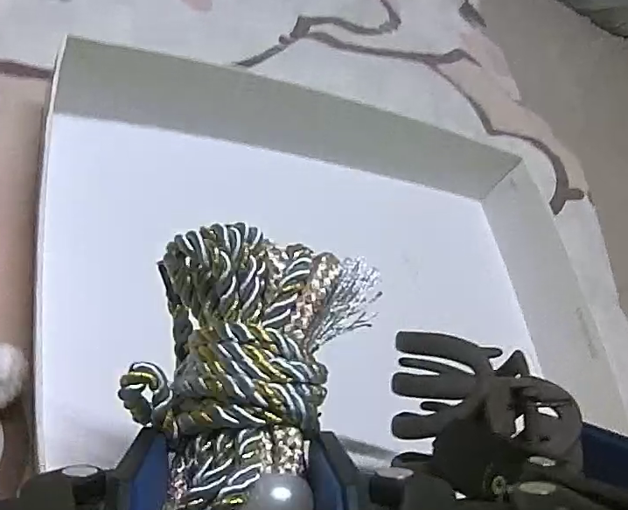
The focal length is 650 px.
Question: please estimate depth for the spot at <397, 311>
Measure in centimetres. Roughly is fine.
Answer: Roughly 36 cm

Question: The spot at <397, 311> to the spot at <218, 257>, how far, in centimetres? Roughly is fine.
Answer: Roughly 22 cm

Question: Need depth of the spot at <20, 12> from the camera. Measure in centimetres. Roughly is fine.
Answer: Roughly 34 cm

